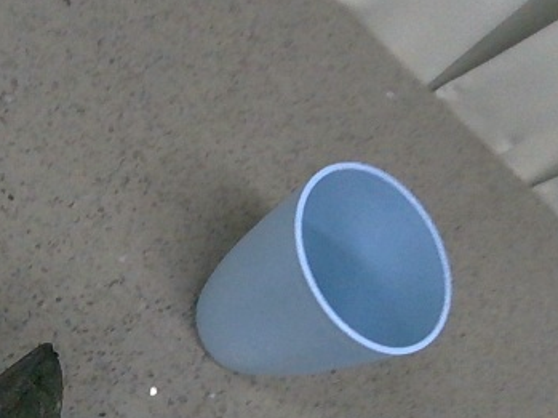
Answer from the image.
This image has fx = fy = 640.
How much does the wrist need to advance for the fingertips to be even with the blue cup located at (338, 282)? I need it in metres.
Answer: 0.182 m
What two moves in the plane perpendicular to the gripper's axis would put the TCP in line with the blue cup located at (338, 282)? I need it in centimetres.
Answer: right 2.6 cm, down 9.5 cm
